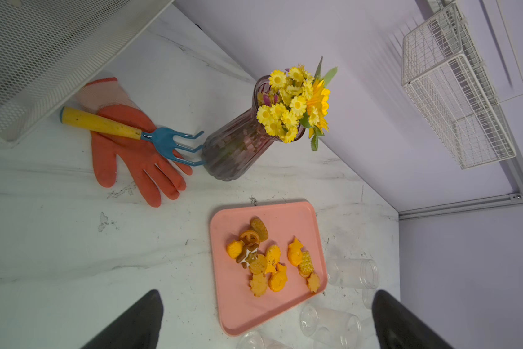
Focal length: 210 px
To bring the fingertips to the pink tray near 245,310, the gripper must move 50 mm to the left, 311 mm down and 202 mm forward.
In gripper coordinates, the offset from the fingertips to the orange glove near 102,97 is 280 mm to the left, 51 mm up and 309 mm forward.
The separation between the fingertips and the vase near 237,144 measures 288 mm.
